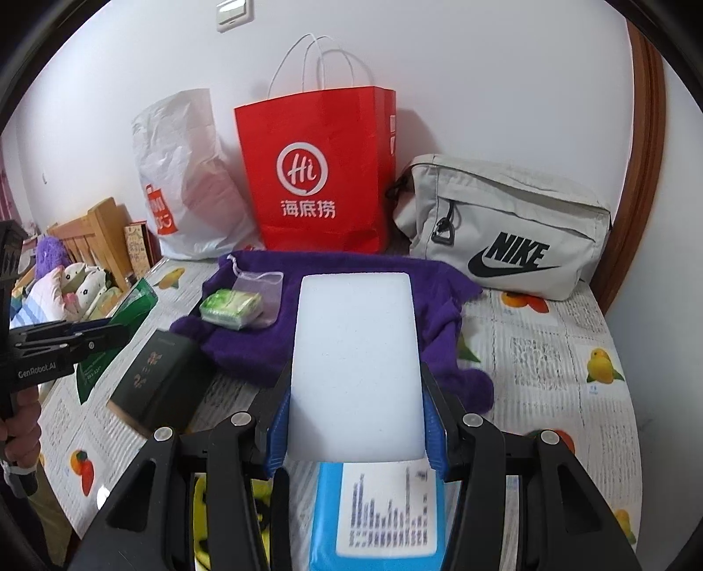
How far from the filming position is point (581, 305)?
13.66 inches

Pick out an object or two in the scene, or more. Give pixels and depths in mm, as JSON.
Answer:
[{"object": "white sponge", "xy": [355, 365], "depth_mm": 99}]

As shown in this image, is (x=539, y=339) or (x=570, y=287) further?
(x=570, y=287)

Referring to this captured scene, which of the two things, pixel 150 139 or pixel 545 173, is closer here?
pixel 150 139

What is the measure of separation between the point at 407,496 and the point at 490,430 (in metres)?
0.117

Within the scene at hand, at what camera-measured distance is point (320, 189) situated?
1.236 feet

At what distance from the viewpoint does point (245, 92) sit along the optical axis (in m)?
0.391

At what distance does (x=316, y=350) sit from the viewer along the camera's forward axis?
0.103m

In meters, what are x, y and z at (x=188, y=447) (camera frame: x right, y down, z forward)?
(-0.052, 0.046, 0.062)

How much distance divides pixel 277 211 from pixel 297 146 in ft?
0.408

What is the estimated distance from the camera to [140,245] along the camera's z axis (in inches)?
27.23

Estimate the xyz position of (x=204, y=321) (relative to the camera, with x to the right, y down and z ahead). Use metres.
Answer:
(-0.208, 0.031, 0.326)

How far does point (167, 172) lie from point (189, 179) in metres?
0.047

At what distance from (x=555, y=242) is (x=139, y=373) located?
0.544 metres

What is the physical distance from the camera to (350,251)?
1.415ft

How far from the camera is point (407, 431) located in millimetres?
86

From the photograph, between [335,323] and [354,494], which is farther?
[354,494]

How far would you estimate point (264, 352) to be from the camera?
12.03 inches
